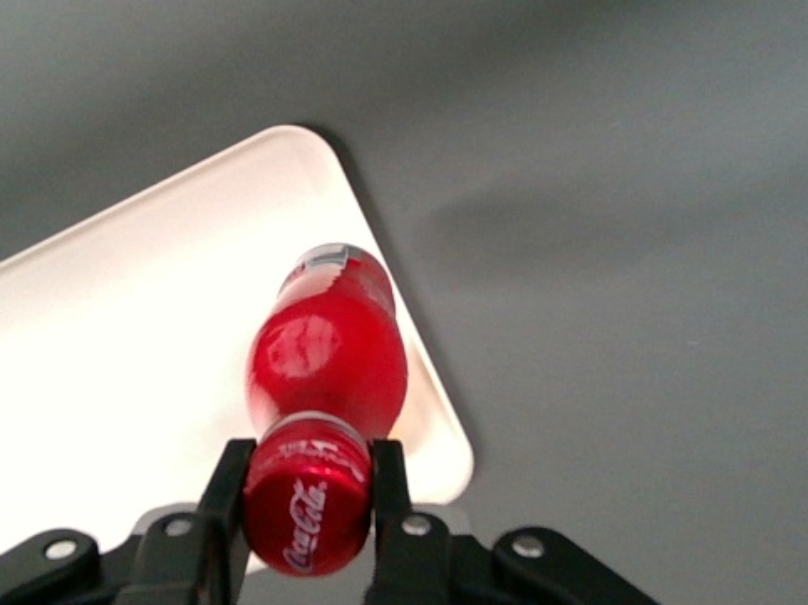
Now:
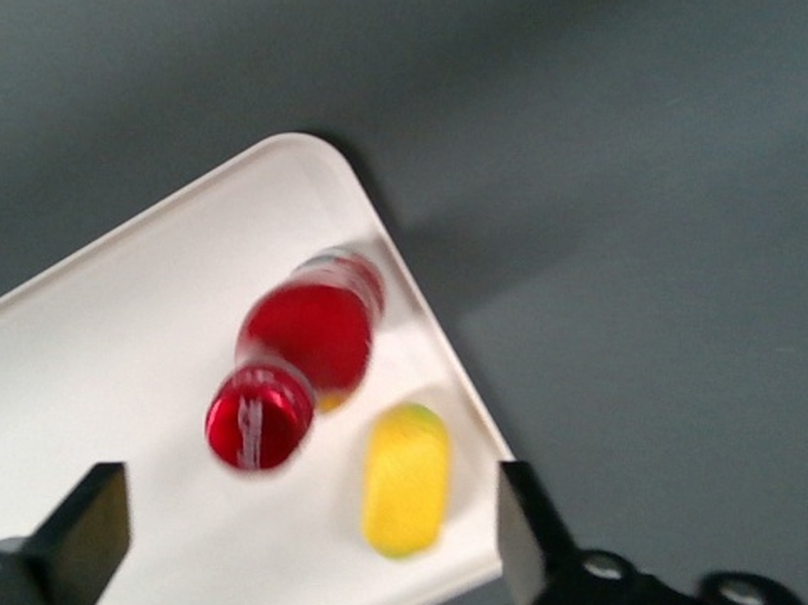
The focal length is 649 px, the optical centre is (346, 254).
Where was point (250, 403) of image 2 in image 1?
moved
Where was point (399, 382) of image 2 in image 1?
hidden
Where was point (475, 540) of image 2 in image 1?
[421, 485]
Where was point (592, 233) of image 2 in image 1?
[544, 233]
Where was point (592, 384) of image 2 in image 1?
[533, 363]
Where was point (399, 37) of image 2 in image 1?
[390, 48]
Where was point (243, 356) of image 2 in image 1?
moved
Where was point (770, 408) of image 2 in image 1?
[686, 397]
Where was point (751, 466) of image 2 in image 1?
[665, 446]
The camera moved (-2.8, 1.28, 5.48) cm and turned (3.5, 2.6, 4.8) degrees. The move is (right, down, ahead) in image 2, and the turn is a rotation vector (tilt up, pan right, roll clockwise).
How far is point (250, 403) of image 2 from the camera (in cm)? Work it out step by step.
Same point in image 1: it moved, so can't triangulate
Estimated depth ≈ 17.4 cm
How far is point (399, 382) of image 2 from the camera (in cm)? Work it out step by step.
Same point in image 1: hidden, so can't triangulate
Estimated depth ≈ 35.3 cm
